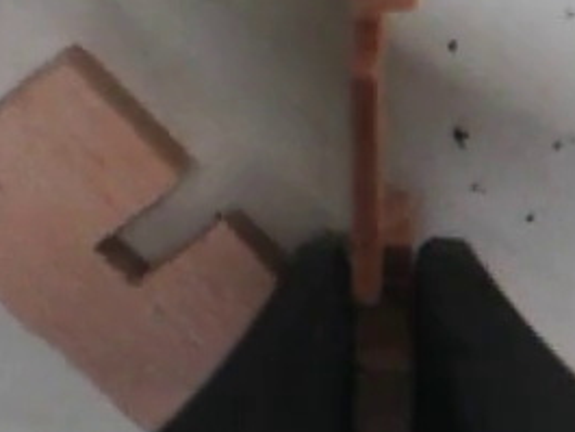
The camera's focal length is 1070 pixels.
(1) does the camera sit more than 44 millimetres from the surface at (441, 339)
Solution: Yes.
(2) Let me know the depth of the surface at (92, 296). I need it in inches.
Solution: It's roughly 4.9 inches from the lens.
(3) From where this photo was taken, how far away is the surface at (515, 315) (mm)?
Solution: 97 millimetres from the camera.
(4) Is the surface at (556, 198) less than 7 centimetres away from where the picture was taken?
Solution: No.
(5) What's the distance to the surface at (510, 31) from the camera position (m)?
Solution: 0.116 metres.
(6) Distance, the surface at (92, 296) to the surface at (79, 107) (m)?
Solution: approx 0.024 metres
